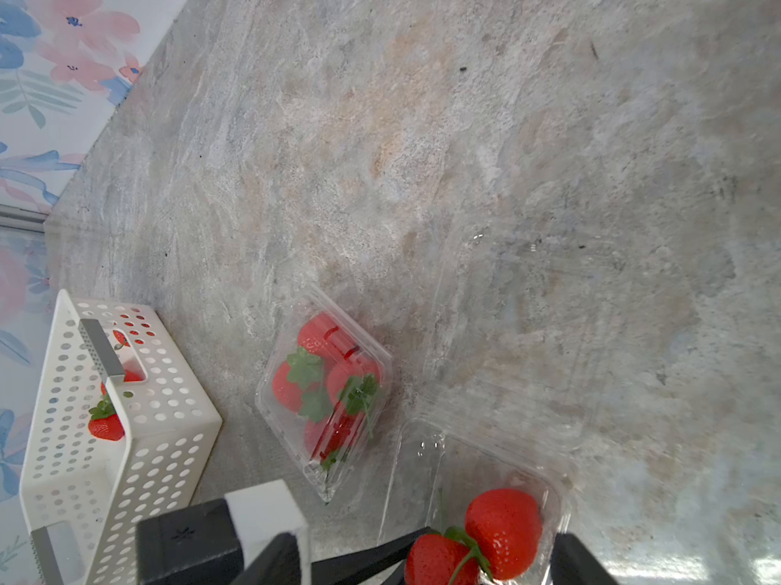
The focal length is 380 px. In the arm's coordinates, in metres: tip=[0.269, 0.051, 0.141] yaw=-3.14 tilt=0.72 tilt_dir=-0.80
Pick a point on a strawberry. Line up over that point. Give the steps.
Strawberry: pixel (502, 522)
Spot straight below the gripper: (561, 443)
Offset right in the picture ~ -0.021 m
Offset up in the picture ~ -0.033 m
Picture right, in the arm's axes = (cos(yaw), sin(yaw)) = (cos(-3.14), sin(-3.14)) = (-1.000, -0.002)
Picture up, in the arm's axes = (-sin(yaw), cos(yaw)) = (0.002, -1.000)
Move = offset right * picture right + offset up * picture up = -0.021 * (-1.000, -0.002) + (-0.033) * (0.002, -1.000) = (0.021, 0.033) m
New position = tip + move = (0.269, 0.051) + (0.021, 0.033) = (0.290, 0.084) m
Distance to move = sqrt(0.021**2 + 0.033**2) = 0.039 m
Lined up already (within 0.02 m)? 0.039 >= 0.02, so no
